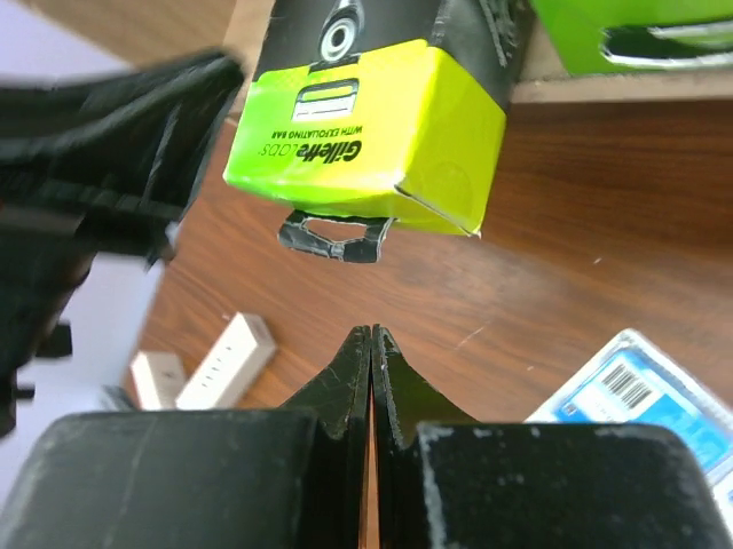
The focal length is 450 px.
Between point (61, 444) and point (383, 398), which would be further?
point (383, 398)

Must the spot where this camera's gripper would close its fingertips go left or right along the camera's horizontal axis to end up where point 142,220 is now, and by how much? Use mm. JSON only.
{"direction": "left", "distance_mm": 110}

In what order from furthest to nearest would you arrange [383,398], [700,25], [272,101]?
[272,101]
[700,25]
[383,398]

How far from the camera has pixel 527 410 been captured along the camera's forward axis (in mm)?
353

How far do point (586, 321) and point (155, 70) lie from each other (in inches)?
12.60

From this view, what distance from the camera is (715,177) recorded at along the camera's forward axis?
308 millimetres

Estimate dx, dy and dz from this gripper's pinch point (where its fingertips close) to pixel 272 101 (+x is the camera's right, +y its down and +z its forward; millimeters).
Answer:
(-41, -91, 33)

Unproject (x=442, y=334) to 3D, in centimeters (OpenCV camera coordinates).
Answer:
(6.1, 4.9, 41.4)

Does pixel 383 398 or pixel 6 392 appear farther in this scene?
pixel 6 392

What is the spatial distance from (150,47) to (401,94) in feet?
0.809

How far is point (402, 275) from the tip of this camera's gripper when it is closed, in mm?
309

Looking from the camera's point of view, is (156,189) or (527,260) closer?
(156,189)

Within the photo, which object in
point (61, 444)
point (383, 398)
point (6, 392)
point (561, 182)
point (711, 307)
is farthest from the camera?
point (561, 182)

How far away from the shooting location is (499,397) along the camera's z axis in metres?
0.370

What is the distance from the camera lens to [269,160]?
0.174 meters

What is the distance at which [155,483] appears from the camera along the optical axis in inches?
1.19

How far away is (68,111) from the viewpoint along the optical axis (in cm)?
18.1

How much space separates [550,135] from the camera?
389 mm

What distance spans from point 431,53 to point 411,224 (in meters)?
0.057

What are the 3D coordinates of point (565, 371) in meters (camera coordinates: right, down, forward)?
(0.145, 0.068, 0.342)

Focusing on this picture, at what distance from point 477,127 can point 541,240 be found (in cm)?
24.9

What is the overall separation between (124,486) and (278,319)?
539 mm

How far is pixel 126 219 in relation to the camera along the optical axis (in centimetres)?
20.9

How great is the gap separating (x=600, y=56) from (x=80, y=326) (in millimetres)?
827

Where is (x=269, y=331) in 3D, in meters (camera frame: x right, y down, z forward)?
(-0.132, 0.062, 0.564)

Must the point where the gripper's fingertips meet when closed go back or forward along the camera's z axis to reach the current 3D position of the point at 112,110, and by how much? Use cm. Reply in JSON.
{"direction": "forward", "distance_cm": 3.5}

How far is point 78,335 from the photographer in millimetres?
737
